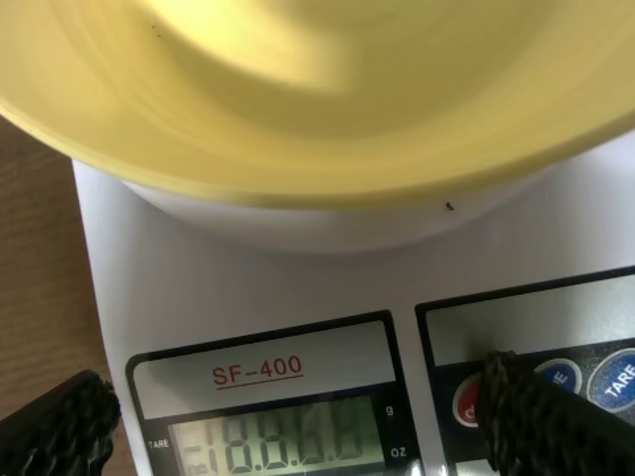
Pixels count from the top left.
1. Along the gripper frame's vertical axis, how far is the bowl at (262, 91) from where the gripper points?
Up by 61 mm.
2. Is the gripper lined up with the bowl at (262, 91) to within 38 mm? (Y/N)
N.
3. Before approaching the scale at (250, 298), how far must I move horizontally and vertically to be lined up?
Left by 9 mm, then up by 15 mm.
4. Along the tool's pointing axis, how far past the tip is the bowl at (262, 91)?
20 mm.
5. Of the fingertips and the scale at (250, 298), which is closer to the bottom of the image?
The fingertips.
